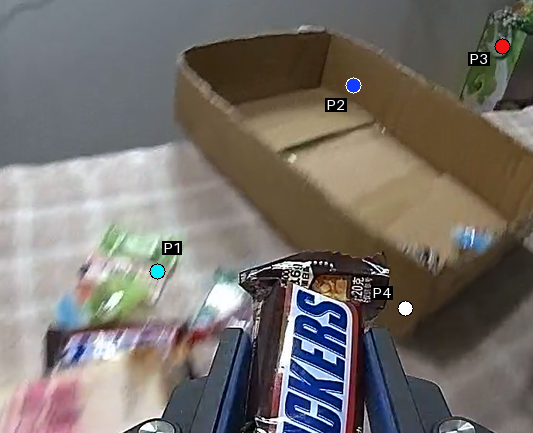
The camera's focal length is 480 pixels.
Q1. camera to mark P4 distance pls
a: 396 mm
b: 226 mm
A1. b

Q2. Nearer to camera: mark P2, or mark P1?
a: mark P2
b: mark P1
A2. b

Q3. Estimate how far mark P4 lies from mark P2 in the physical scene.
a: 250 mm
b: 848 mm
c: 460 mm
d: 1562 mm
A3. a

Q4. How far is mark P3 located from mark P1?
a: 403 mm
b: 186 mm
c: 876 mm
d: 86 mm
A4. c

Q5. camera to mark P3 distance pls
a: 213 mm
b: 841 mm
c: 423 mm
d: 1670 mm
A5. b

